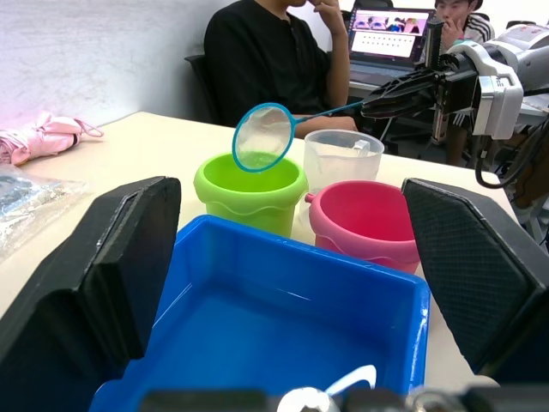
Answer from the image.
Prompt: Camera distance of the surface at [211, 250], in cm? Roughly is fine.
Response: Depth: 30 cm.

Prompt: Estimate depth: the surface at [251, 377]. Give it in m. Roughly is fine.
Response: About 0.23 m from the camera.

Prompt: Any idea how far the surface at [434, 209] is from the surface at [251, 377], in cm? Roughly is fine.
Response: Just about 20 cm.

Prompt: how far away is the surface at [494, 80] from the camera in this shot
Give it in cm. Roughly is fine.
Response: About 28 cm from the camera.

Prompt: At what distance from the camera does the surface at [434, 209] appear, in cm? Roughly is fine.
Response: About 8 cm.

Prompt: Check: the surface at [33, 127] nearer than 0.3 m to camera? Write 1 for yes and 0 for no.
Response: 0

